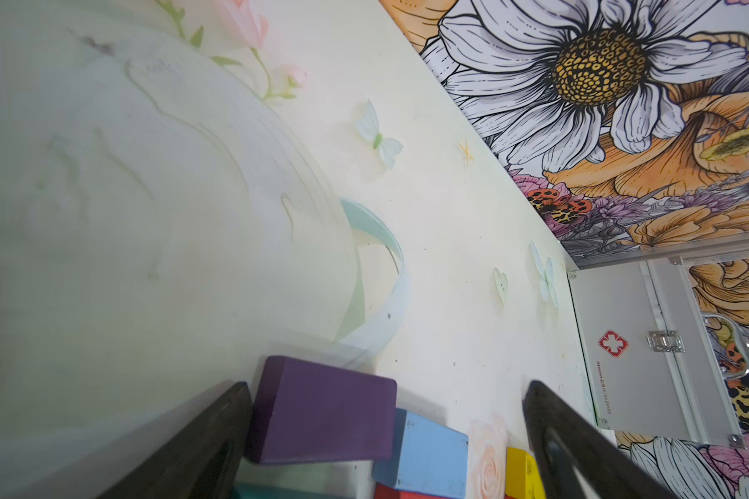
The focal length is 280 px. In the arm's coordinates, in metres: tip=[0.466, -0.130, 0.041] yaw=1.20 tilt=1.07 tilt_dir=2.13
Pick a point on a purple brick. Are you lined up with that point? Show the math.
Purple brick: at (319, 411)
Going straight down, the gripper lands at: (348, 391)
Gap right in the picture ≈ -0.012 m
Gap up in the picture ≈ -0.005 m
Picture right, in the arm's axes = (cos(yaw), sin(yaw)) = (cos(1.20), sin(1.20)) = (0.362, 0.932)
Picture up, in the arm's axes = (-sin(yaw), cos(yaw)) = (-0.932, 0.362)
Move = gap right × picture right + gap up × picture up = -0.012 × (0.362, 0.932) + (-0.005) × (-0.932, 0.362) = (0.000, -0.013) m
Goal = tip + move = (0.466, -0.130) + (0.000, -0.013) = (0.466, -0.143) m
Length of the move = √(0.000² + (-0.013)²) = 0.013 m
Lined up (within 0.02 m)? 0.013 < 0.02, so yes
